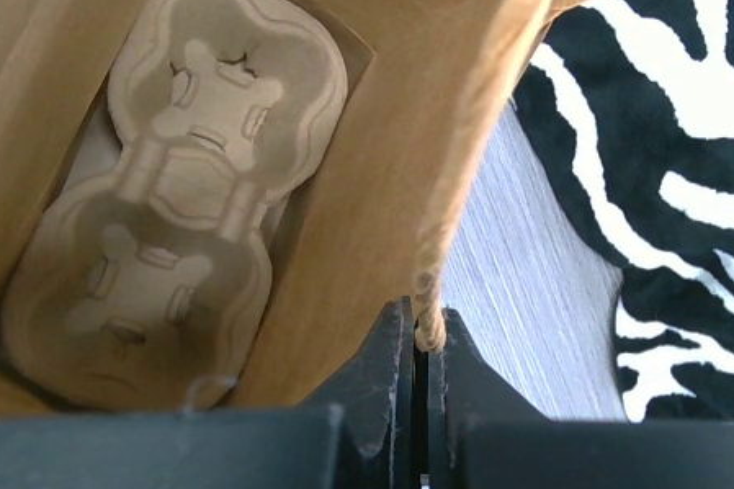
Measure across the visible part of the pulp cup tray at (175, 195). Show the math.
Physical size: about 8.3 cm
Edge pixels: (79, 152), (268, 242)
Size in pixels = sqrt((268 - 79)^2 + (242 - 152)^2) = 209 px
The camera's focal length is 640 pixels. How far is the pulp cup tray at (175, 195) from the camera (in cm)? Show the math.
Distance = focal length * physical size / size in pixels = 640 * 8.3 / 209 = 25.4 cm
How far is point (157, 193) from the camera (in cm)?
25.6
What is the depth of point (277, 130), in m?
0.276
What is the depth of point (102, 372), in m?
0.255
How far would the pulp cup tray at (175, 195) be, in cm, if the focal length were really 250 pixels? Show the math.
Distance = focal length * physical size / size in pixels = 250 * 8.3 / 209 = 9.9 cm
